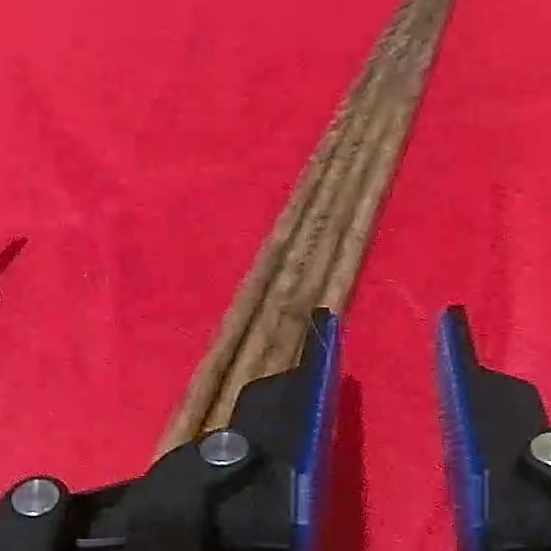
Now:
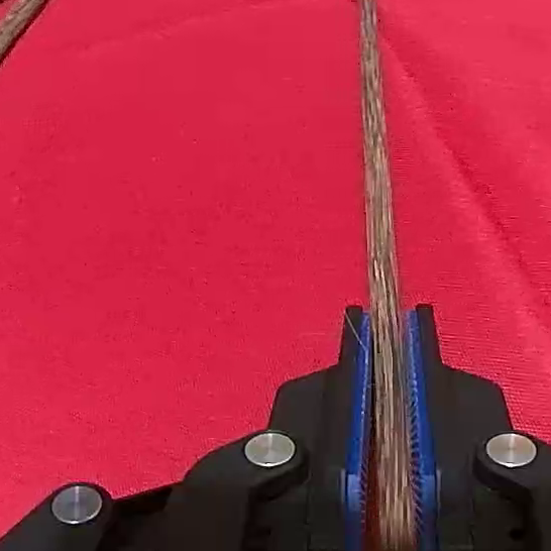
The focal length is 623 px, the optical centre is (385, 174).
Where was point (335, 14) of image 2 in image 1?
out of view
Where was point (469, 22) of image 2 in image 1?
out of view
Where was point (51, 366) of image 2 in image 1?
out of view
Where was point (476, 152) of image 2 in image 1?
out of view
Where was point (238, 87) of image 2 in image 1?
out of view
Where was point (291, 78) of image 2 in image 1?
out of view
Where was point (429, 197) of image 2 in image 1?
out of view
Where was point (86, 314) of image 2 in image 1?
out of view
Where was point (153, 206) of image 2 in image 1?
out of view
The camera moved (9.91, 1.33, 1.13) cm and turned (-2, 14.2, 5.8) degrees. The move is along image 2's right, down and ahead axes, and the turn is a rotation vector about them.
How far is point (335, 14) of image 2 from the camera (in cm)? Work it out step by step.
Match in image 1: out of view, so can't triangulate
Depth ≈ 21.9 cm
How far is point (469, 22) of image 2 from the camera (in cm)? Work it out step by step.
Match in image 1: out of view, so can't triangulate
Depth ≈ 21.7 cm
